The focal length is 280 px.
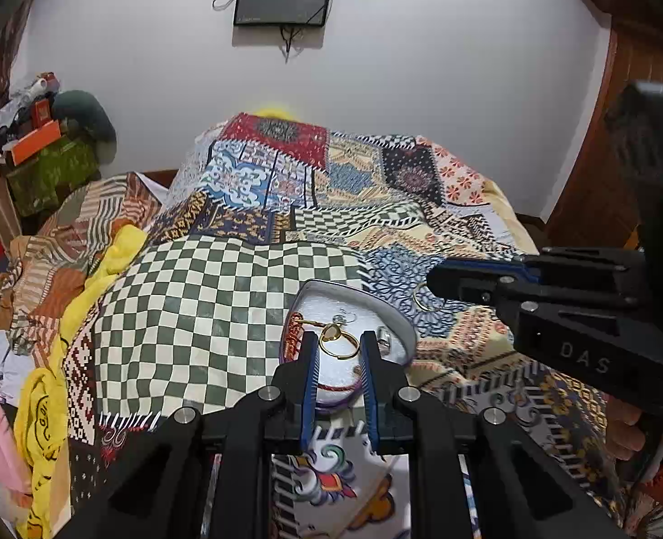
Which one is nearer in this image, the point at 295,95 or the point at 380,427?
the point at 380,427

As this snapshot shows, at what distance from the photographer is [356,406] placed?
185mm

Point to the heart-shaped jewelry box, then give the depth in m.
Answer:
(396,322), 0.208 m

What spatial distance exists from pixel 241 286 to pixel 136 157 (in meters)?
1.49

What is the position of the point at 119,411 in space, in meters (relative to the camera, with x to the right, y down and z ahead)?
(-0.166, 0.110, 0.149)

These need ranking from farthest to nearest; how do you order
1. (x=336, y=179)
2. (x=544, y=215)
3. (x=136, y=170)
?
(x=544, y=215) > (x=136, y=170) > (x=336, y=179)

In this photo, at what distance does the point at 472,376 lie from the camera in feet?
0.60

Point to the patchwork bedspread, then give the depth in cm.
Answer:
[230,305], 22.2 cm

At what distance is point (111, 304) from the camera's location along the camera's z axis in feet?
0.65

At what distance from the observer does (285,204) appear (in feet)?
1.42

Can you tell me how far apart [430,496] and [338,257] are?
0.793 ft

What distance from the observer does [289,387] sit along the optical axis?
0.08m

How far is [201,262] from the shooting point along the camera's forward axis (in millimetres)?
237

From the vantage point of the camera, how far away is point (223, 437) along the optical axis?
0.209 feet

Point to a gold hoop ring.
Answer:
(338, 344)

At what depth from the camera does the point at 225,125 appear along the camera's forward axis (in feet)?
1.80

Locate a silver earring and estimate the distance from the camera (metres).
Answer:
[340, 318], 0.213 metres

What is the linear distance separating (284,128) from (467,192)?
0.47 meters

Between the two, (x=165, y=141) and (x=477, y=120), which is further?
(x=477, y=120)

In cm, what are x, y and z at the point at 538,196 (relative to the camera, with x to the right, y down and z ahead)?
(156.4, -56.2, 164.2)

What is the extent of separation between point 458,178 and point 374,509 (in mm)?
692
